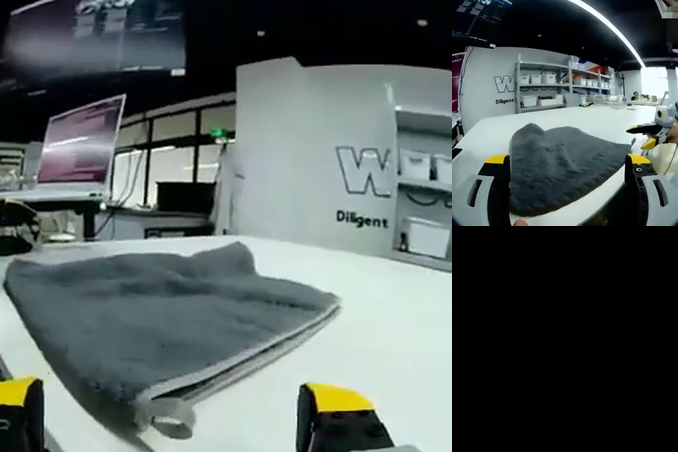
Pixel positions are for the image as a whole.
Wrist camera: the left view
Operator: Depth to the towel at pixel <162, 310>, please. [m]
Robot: 0.286 metres
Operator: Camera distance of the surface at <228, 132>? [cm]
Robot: 418.8 centimetres
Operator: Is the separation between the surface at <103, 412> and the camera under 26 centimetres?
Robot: yes
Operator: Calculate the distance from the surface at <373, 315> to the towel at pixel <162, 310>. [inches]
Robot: 11.4 inches
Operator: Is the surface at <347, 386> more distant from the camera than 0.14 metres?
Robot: yes
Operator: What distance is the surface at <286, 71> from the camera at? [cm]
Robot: 292.9 centimetres
